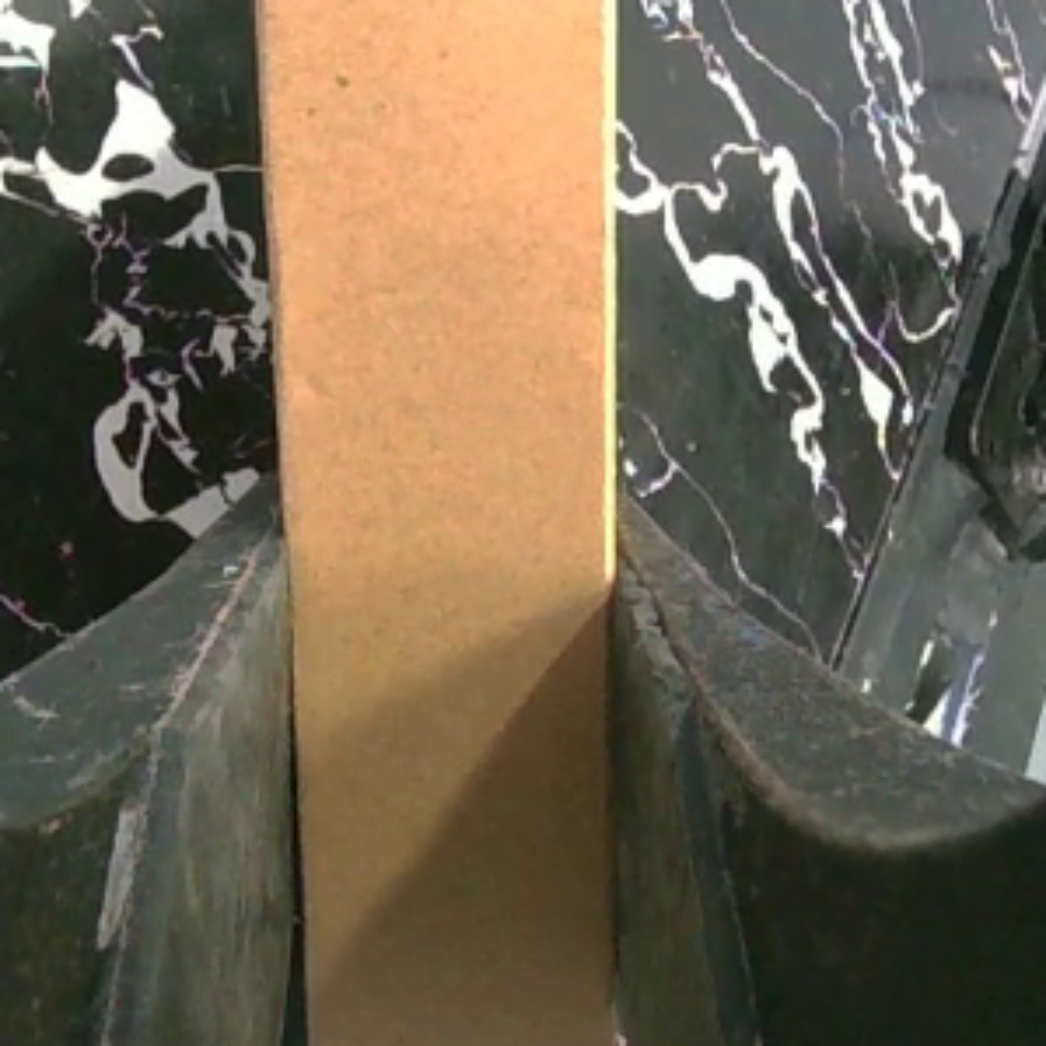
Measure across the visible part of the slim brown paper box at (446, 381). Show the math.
Physical size ≈ 2.8 cm
Edge pixels: (278, 381), (610, 381)
Size in the image = 610 - 278 = 332 px
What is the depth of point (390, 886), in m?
0.123
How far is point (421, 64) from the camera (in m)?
0.110
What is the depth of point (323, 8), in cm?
10.8
